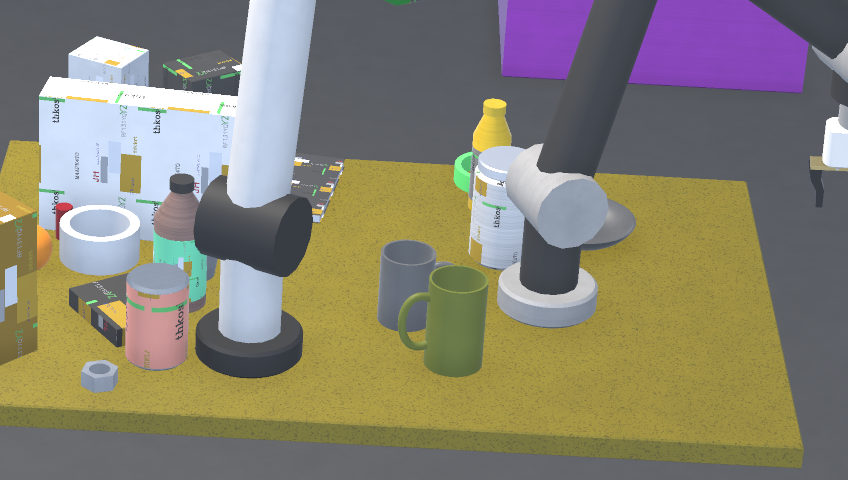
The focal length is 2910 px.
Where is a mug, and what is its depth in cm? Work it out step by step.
Location: (451, 320)
Edges: (437, 373), (446, 266)
Apparent span = sqrt((446 - 437)**2 + (373 - 266)**2) = 107 px
True span ~ 12.9 cm
Depth = focal length * true span / apparent span = 2910 * 12.9 / 107 = 350.8 cm
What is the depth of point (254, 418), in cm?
337.3
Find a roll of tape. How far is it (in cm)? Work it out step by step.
Location: (99, 239)
Edges: (60, 240), (139, 240)
Apparent span = 139 - 60 = 79 px
True span ~ 9.9 cm
Depth = focal length * true span / apparent span = 2910 * 9.9 / 79 = 364.7 cm
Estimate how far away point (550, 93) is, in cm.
601.5
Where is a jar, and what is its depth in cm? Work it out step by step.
Location: (495, 212)
Edges: (493, 268), (503, 146)
Apparent span = sqrt((503 - 493)**2 + (268 - 146)**2) = 122 px
True span ~ 15.7 cm
Depth = focal length * true span / apparent span = 2910 * 15.7 / 122 = 374.5 cm
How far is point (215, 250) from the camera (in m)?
3.407
